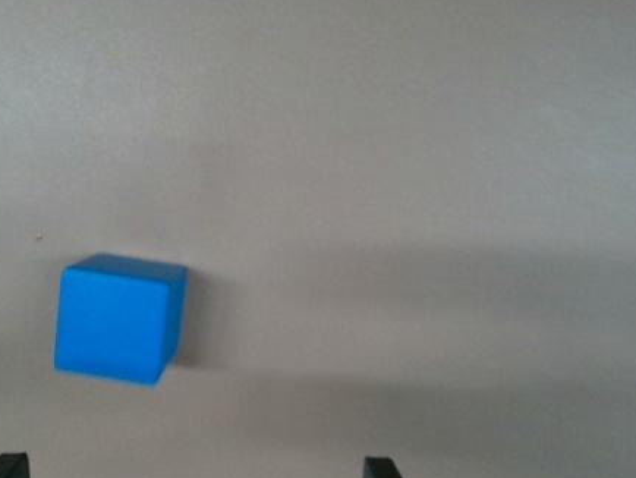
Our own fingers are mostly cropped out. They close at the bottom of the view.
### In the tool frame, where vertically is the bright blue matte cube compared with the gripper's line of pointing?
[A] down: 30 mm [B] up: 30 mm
[B]

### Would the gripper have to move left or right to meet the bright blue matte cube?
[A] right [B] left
[B]

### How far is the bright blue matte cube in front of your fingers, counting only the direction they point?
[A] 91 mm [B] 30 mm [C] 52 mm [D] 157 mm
[A]

